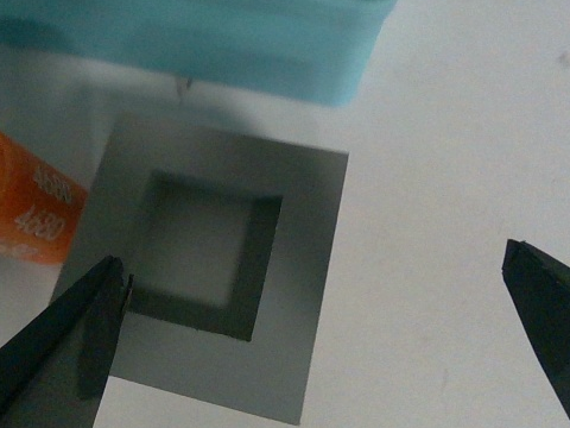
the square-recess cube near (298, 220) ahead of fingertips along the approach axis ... 4.9 centimetres
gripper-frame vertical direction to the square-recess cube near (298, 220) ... down
